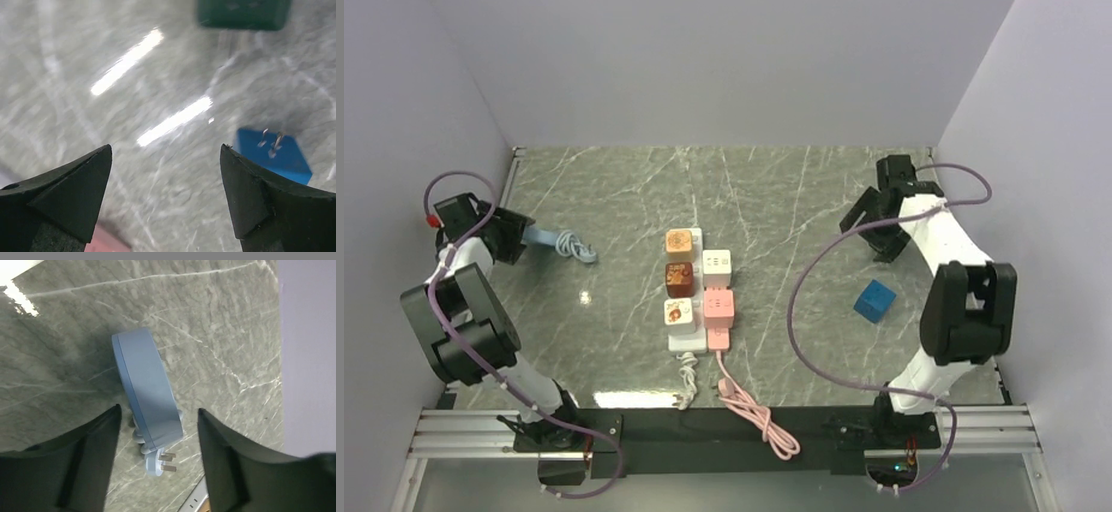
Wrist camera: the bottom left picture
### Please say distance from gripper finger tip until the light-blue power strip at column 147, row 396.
Right now, the light-blue power strip at column 147, row 396 is 25 millimeters from the gripper tips.

